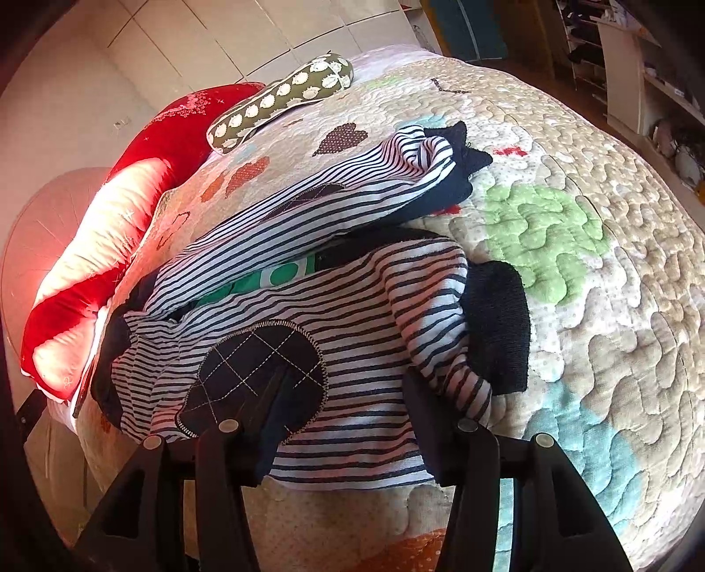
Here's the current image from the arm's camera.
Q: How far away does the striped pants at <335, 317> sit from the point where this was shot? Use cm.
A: It's about 14.8 cm away.
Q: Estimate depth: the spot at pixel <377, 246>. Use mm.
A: Roughly 148 mm from the viewpoint.
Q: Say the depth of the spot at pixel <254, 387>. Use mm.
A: Depth: 148 mm.
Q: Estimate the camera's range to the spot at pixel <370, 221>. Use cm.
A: That's 15.5 cm.
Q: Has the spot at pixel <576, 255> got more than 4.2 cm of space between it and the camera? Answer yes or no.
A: Yes.
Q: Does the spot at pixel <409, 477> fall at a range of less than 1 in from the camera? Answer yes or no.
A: No.
